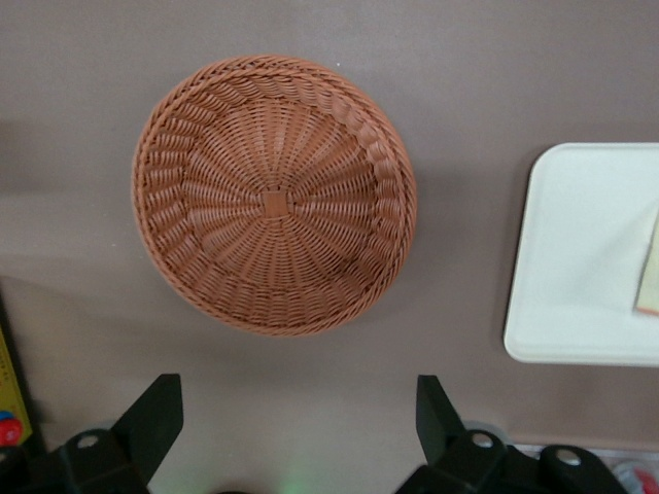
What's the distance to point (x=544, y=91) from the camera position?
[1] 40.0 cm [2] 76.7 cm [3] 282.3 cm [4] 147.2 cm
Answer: 1
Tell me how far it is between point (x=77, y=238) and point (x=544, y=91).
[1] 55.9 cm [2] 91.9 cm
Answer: 1
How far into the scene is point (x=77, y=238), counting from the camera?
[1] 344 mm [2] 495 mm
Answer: 2
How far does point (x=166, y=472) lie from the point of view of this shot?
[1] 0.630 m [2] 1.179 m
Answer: 1
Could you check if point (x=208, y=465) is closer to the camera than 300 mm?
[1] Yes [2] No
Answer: 2
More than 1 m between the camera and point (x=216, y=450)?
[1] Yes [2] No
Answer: 2
